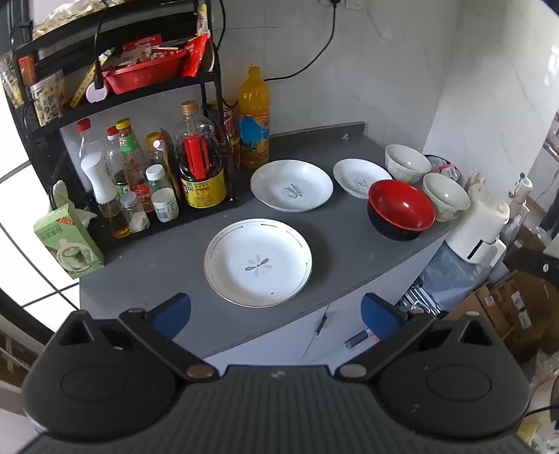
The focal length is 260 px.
Does the photo show a small plate? Return a boolean.
true
Find a flower-marked plate and give the pixel.
column 258, row 261
